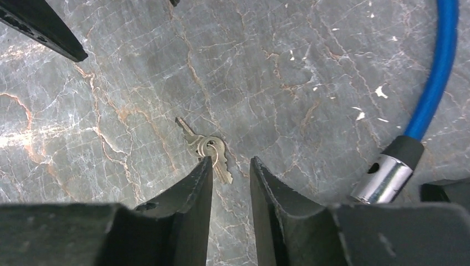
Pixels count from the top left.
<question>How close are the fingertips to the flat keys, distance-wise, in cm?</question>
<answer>6.1 cm.</answer>
